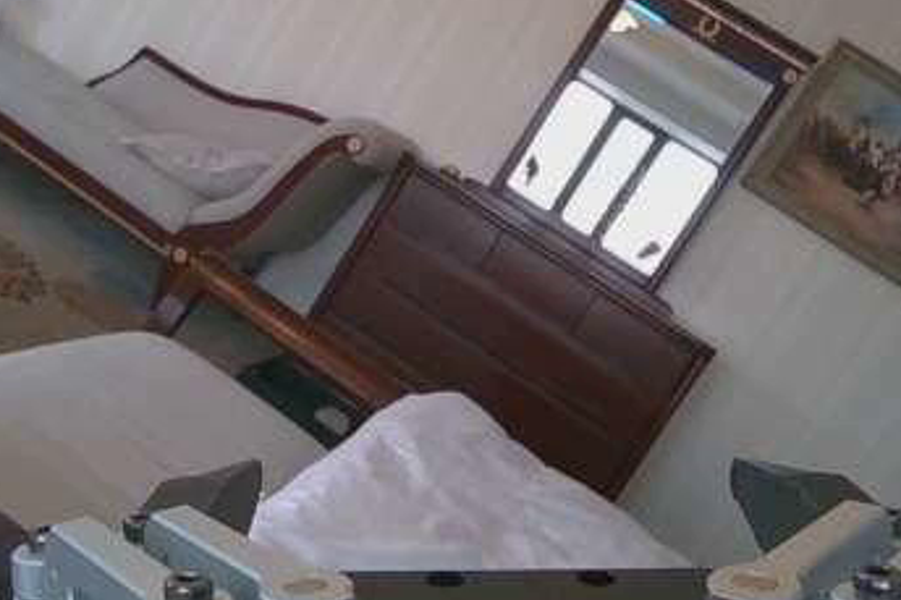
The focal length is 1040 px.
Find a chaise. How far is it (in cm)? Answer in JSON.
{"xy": [69, 127], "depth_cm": 316.3}
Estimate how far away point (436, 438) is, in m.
1.495
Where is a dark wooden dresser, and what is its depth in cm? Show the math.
Position in the image: (454, 294)
Edges: (362, 231), (662, 424)
Apparent span = √((662 − 362)² + (424 − 231)²) = 357 px
True span ≈ 109.6 cm
Depth = focal length × true span / apparent span = 1040 × 109.6 / 357 = 319.3 cm
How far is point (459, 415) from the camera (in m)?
1.696
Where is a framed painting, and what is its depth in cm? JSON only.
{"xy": [873, 163], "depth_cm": 343.2}
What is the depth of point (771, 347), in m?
3.491
